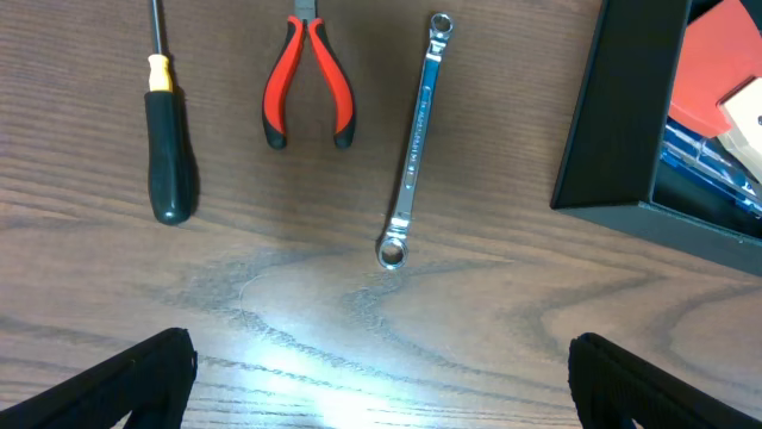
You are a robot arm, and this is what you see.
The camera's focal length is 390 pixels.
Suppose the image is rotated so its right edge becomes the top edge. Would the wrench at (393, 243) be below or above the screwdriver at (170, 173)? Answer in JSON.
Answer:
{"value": "above"}
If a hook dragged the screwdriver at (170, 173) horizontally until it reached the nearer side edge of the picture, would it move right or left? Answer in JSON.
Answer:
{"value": "left"}
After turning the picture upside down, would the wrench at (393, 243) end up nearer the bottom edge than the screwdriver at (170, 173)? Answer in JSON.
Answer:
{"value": "no"}
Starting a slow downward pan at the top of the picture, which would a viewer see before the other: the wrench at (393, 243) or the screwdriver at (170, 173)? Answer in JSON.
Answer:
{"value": "the screwdriver"}
